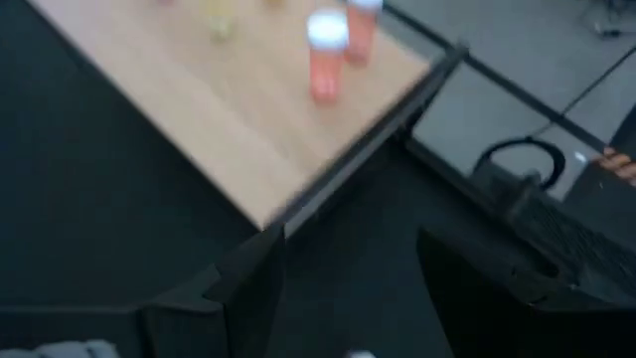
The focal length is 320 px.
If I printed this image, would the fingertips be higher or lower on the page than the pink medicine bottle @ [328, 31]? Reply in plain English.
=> In the image, the fingertips appear lower than the pink medicine bottle @ [328, 31].
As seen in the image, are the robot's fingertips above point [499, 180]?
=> no
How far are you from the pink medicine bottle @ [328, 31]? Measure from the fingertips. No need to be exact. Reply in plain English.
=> approx 6 inches
